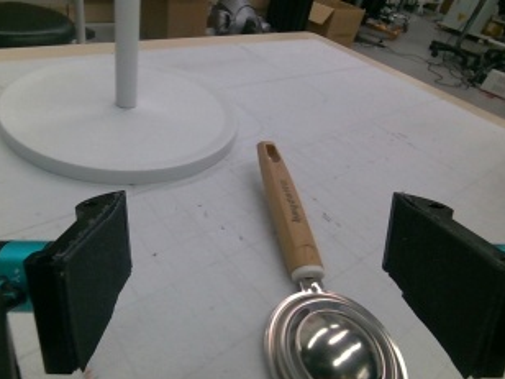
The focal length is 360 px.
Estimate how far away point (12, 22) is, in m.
1.056
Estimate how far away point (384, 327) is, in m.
0.201
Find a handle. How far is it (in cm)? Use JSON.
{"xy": [299, 246], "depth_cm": 21.6}
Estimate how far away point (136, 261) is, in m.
0.209
